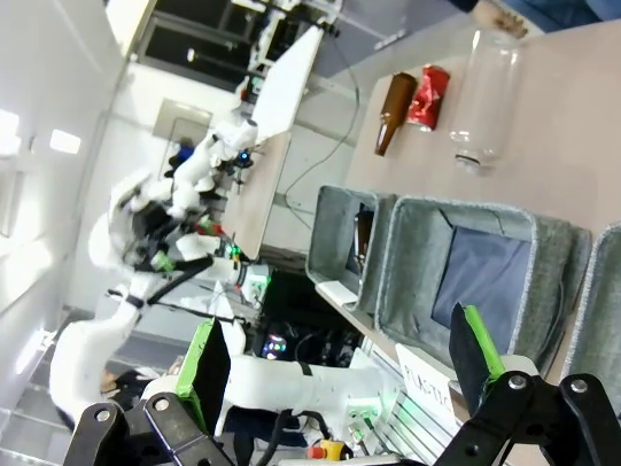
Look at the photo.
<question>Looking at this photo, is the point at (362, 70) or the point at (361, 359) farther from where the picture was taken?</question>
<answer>the point at (362, 70)</answer>
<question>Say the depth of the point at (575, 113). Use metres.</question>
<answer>approximately 0.46 m</answer>
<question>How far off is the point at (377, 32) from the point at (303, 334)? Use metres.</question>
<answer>approximately 2.49 m</answer>
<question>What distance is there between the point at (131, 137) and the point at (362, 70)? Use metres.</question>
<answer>approximately 3.41 m</answer>
